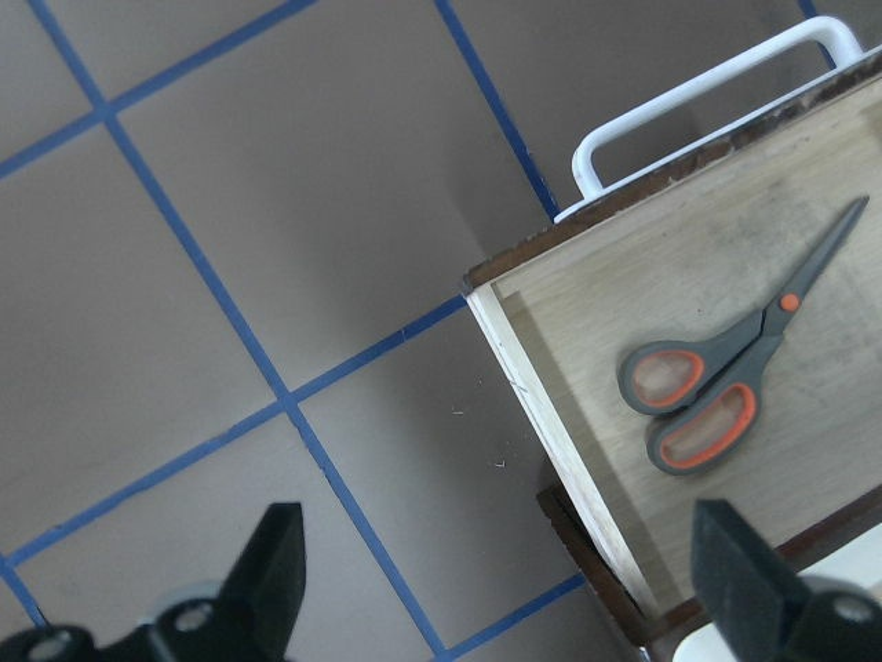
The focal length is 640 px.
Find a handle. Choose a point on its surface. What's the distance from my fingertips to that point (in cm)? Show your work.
Where the fingertips would meet: at (494, 562), depth ≈ 16.0 cm
Handle: at (693, 442), depth ≈ 36.0 cm
Forward = object depth − fingertip depth = 36.0 − 16.0 = 20.0 cm
Right of the fingertips ≈ 12.8 cm
Down from the fingertips ≈ 0.5 cm
Distance = √(forward² + right² + down²) = √(20.0² + 12.8² + 0.5²) = 23.8 cm
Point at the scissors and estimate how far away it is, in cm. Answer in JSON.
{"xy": [663, 375], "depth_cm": 35.4}
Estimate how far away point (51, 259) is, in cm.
45.0
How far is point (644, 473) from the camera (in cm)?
36.1
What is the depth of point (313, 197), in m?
0.46
